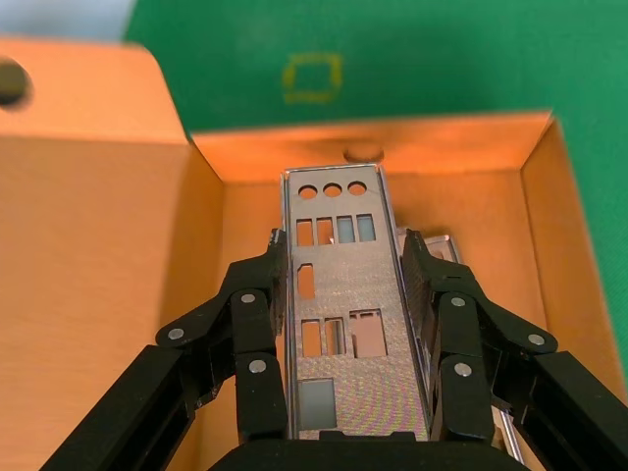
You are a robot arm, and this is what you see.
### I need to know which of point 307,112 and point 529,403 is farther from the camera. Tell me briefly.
The farther one is point 307,112.

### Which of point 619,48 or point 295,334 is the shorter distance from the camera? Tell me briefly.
The closer one is point 295,334.

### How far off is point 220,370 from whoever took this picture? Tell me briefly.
Approximately 11.8 cm.

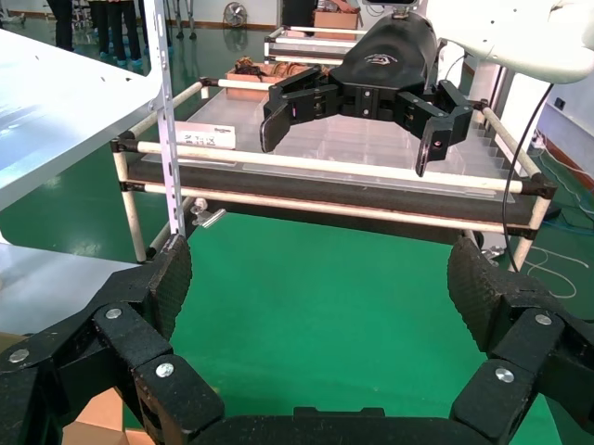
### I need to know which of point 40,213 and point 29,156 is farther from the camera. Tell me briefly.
The farther one is point 40,213.

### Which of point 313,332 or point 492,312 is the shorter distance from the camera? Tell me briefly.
The closer one is point 492,312.

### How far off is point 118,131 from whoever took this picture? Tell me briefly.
Approximately 51.1 cm.

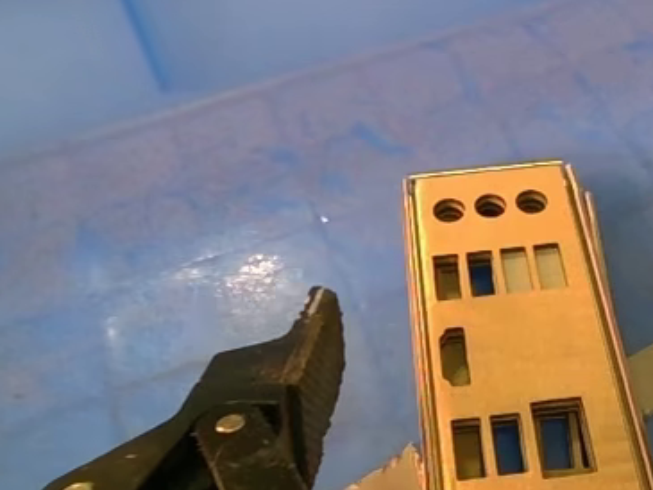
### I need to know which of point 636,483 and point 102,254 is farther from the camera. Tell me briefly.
The farther one is point 102,254.

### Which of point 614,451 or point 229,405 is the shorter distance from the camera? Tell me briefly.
The closer one is point 229,405.

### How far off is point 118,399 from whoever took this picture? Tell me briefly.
Approximately 19.9 cm.

